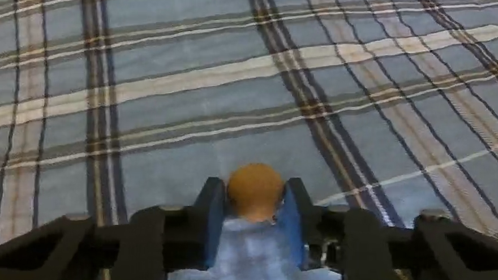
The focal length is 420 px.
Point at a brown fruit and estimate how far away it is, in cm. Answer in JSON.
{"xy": [254, 188], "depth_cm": 14.3}
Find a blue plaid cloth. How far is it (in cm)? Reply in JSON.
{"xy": [404, 76], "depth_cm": 22.9}
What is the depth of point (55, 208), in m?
0.163
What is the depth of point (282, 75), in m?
0.228
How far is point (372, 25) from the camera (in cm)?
26.6
